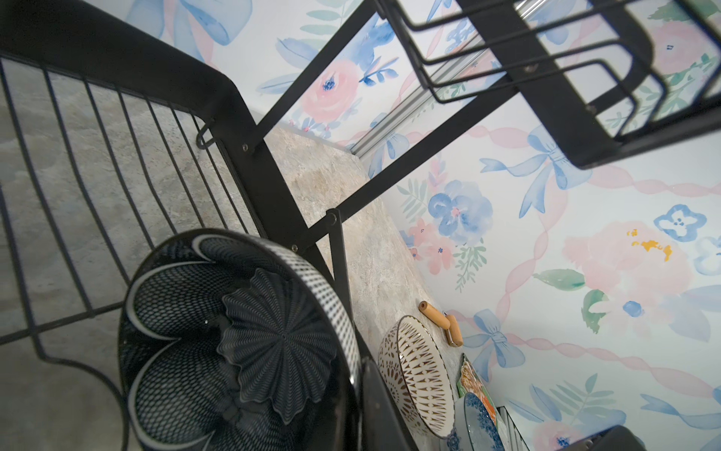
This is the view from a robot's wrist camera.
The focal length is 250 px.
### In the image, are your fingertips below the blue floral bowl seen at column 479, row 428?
No.

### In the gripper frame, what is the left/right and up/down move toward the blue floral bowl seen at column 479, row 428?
The offset is 17.9 centimetres to the right and 31.4 centimetres down.

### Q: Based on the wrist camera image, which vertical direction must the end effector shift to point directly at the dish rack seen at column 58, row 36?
Up.

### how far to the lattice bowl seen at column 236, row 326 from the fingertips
I'd put it at 7.0 centimetres.

